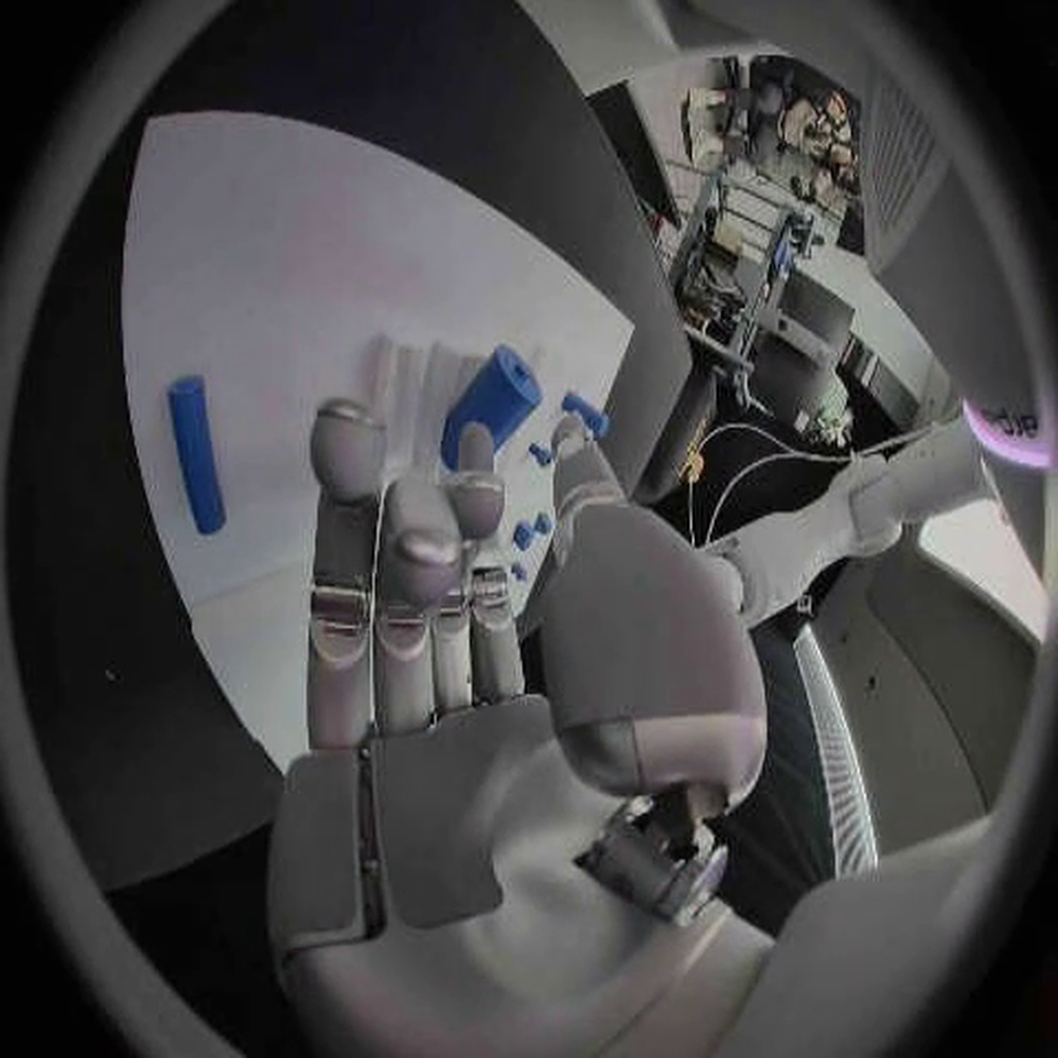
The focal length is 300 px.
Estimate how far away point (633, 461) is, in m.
0.582
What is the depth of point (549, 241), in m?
0.164
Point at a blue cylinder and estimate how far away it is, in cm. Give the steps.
Location: (490, 404)
Opposite edges: (464, 394), (510, 435)
Span in the image = sqrt((510 - 464)^2 + (435 - 394)^2) = 62 px
Physical span: about 3.2 cm
Depth = focal length * physical span / span in the image = 300 * 3.2 / 62 = 15.5 cm
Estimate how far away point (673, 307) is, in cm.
36.1
